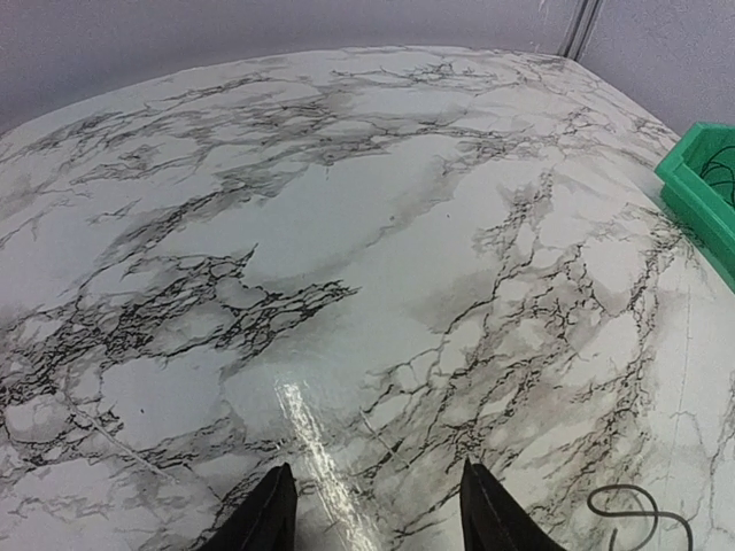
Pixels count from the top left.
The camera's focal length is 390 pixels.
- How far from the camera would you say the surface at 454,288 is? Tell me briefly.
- Maybe 19.1 centimeters.
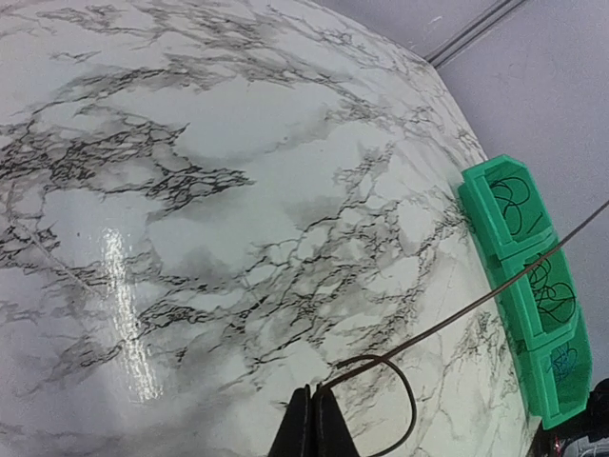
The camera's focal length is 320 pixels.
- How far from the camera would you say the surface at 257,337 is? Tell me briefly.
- Maybe 16.4 centimeters.
